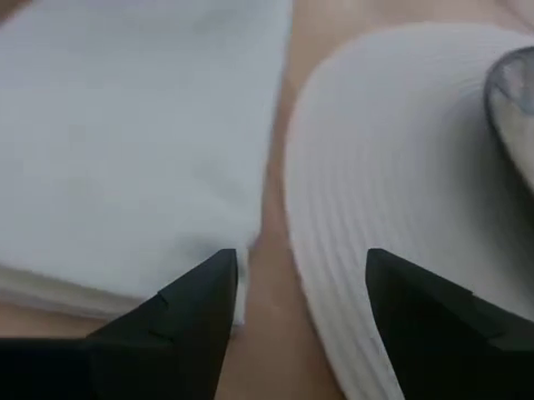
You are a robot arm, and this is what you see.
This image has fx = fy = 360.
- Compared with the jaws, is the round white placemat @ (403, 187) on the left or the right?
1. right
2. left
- 1
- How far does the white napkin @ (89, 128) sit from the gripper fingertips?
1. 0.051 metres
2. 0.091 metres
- 2
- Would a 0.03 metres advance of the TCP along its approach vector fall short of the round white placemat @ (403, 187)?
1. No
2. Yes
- 2
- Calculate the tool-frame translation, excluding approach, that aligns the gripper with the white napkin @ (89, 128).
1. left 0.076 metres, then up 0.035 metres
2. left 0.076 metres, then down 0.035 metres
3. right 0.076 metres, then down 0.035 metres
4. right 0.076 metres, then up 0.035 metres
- 1
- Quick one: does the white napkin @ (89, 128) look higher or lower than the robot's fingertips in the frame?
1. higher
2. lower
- 1
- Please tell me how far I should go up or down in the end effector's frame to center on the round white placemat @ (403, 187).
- Up 0.009 metres
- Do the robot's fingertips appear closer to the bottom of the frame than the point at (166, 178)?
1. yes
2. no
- 1
